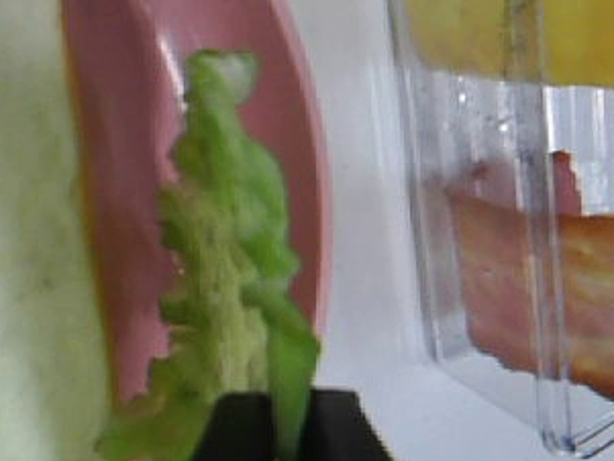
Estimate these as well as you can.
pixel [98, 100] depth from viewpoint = 19.6 centimeters.
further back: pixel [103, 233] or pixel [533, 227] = Pixel [533, 227].
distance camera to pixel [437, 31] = 24.0 centimeters.
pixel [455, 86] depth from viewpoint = 24.0 centimeters.
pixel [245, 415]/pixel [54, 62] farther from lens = Pixel [54, 62].
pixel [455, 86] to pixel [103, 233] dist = 9.4 centimeters.
